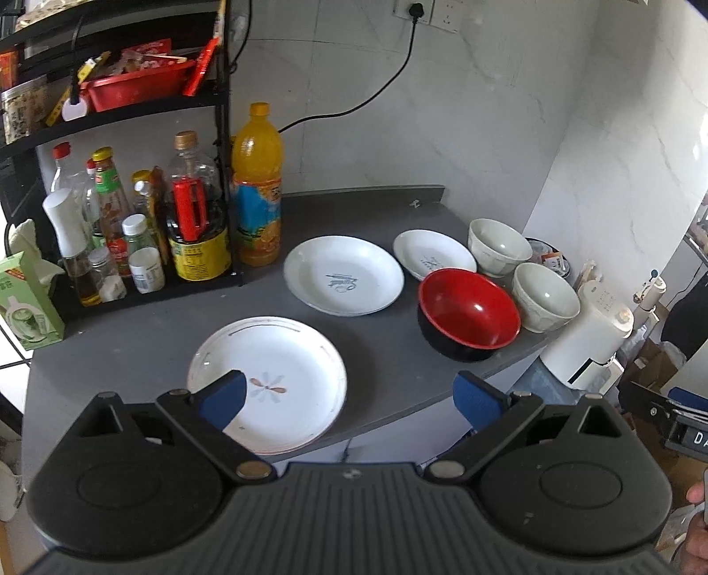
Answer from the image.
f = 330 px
Tell me the distance from the viewpoint to the surface at <536, 225>. Use millimetres.
=> 1179 millimeters
Need depth of the surface at <268, 400> from the camera. Use millimetres.
=> 397 millimeters
Distance, the surface at <536, 225> to the surface at <328, 525> (millimetres)?
=> 1406 millimeters
In this photo, does the surface at <527, 117> lie less than 590 millimeters from the point the shot was taken from? Write 1 for yes and 0 for no.
=> 0
Which of the surface at <568, 191> and the surface at <403, 564> is at the greater distance from the camera?
=> The surface at <568, 191>
Of the surface at <328, 525> and the surface at <268, 397>, which one is farther from the camera?
=> The surface at <268, 397>
In three-dimensional space, how far apart are the surface at <268, 397> and the surface at <568, 191> (millimetres)?
=> 1224 millimeters
